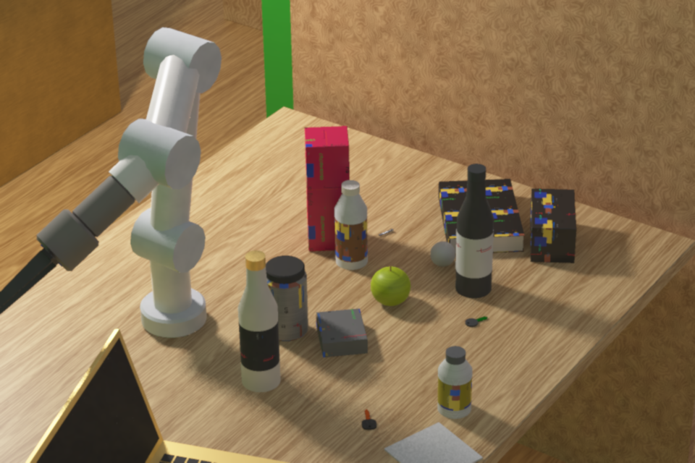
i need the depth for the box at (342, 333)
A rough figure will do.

Roughly 2.9 m.

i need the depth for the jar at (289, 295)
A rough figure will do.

Roughly 2.9 m.

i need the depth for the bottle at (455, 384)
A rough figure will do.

Roughly 2.8 m.

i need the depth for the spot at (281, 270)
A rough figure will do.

Roughly 2.9 m.

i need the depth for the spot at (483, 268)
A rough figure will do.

Roughly 3.0 m.

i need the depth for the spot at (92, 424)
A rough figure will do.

Roughly 2.6 m.

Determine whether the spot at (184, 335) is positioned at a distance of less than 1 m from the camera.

nope

